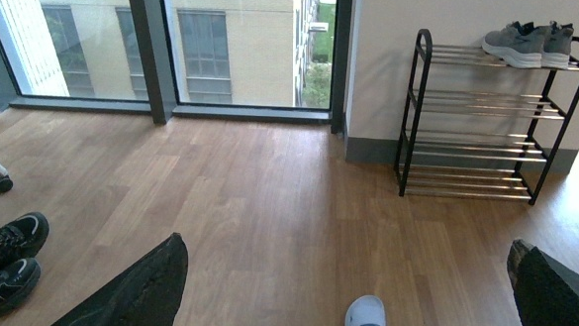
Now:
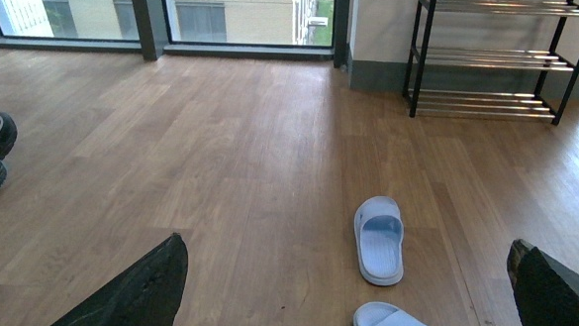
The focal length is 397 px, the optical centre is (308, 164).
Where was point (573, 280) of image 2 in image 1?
on the gripper
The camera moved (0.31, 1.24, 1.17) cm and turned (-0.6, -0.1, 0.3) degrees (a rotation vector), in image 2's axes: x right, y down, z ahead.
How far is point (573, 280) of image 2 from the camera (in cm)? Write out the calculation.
In image 1: it moves with the camera, so can't triangulate
Depth ≈ 8.0 cm
